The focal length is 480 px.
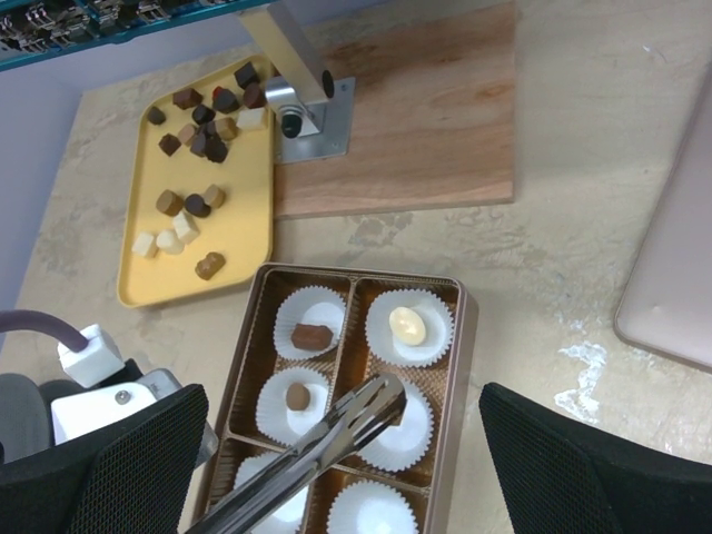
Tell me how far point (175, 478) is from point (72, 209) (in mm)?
728

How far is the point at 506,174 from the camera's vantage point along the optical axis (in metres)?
0.43

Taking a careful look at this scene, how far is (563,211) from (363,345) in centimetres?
20.8

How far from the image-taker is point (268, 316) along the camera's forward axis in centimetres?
46.2

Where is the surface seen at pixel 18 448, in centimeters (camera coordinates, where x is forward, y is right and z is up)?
(50.5, -36.2, -19.5)

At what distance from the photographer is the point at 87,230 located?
2.250ft

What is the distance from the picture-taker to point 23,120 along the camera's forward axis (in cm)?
74.6

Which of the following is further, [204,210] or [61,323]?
[204,210]

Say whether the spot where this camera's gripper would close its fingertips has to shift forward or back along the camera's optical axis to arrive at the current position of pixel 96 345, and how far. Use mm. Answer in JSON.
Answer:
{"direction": "forward", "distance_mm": 50}

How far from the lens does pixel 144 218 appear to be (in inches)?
24.21

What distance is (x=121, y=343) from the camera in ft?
1.92

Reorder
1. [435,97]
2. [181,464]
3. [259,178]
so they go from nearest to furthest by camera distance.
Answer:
[181,464]
[435,97]
[259,178]

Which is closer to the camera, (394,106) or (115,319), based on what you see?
(394,106)

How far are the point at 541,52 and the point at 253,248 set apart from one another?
0.35 metres

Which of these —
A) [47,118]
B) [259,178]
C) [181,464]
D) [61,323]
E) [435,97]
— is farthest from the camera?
[47,118]

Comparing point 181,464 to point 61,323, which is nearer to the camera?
point 181,464

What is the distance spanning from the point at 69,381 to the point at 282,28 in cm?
49.7

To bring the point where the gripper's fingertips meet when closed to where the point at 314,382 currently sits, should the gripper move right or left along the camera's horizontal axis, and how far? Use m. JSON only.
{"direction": "left", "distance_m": 0.035}

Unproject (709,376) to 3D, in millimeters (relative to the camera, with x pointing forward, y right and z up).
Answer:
(335, 247, -77)

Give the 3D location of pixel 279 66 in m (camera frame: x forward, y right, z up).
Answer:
(0.444, -0.070, 0.185)

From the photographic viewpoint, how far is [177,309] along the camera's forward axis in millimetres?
563

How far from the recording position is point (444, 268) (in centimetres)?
44.4

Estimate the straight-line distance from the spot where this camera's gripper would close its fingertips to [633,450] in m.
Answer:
0.08

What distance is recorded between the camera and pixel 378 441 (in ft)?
1.31

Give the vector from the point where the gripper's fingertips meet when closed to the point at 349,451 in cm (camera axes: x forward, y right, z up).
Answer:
(16.9, 0.0, -8.3)

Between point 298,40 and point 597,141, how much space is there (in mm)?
278

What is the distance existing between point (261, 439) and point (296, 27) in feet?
1.20
